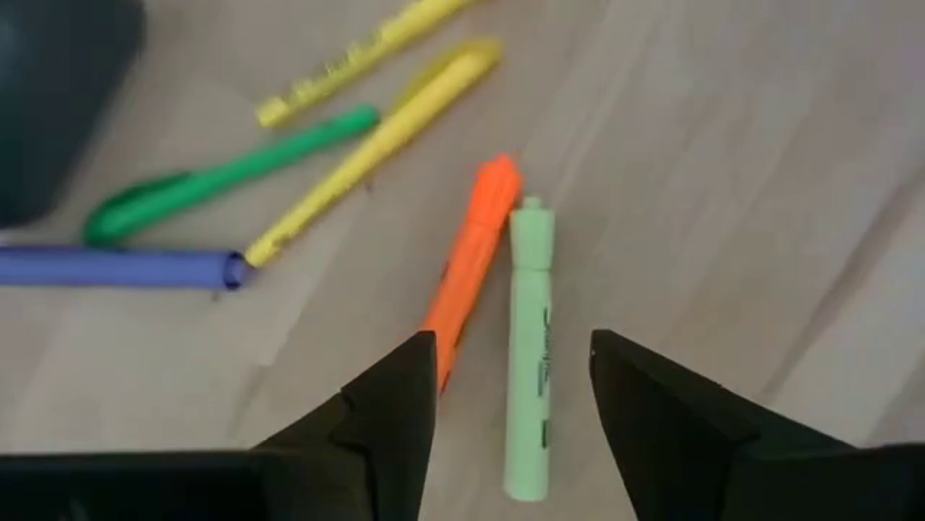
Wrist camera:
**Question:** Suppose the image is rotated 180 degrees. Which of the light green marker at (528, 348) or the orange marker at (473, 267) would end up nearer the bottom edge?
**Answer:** the orange marker

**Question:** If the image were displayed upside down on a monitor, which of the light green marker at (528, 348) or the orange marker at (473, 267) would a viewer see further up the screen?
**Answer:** the light green marker

